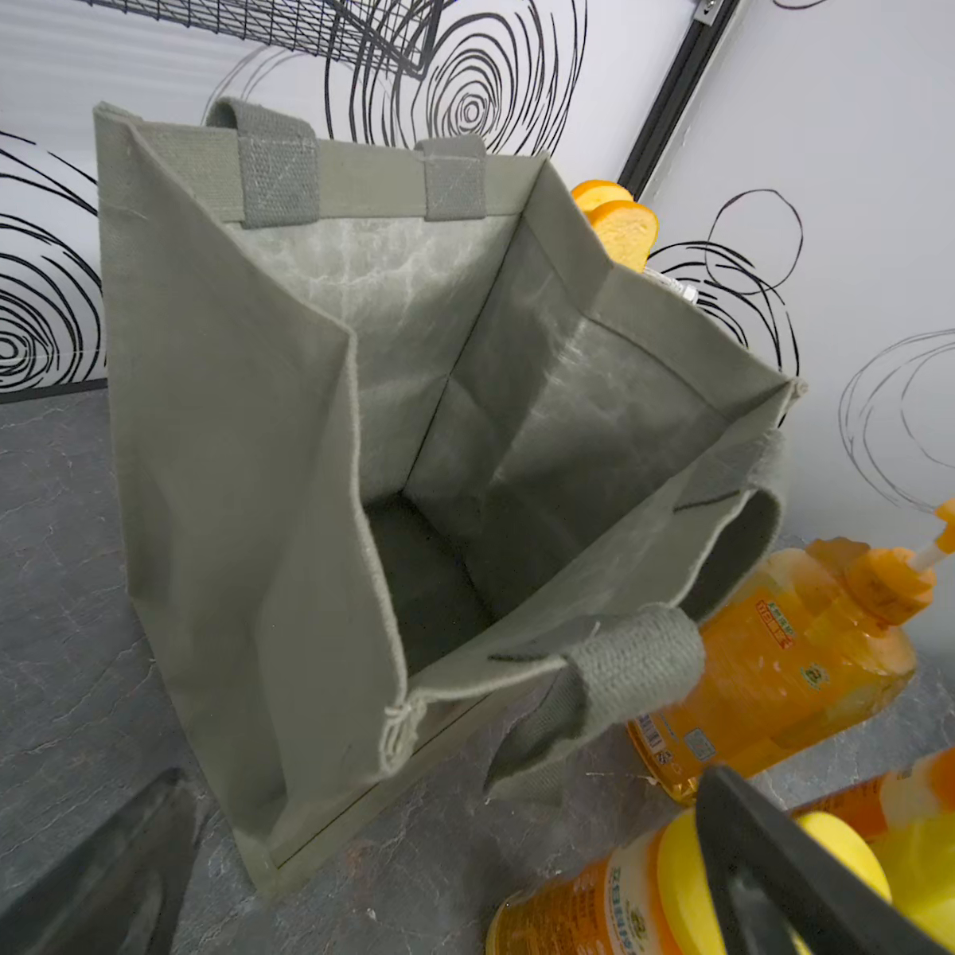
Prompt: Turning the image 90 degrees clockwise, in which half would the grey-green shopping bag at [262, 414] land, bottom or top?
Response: top

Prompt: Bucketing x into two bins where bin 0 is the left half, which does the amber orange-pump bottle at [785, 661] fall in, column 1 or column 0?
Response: column 1

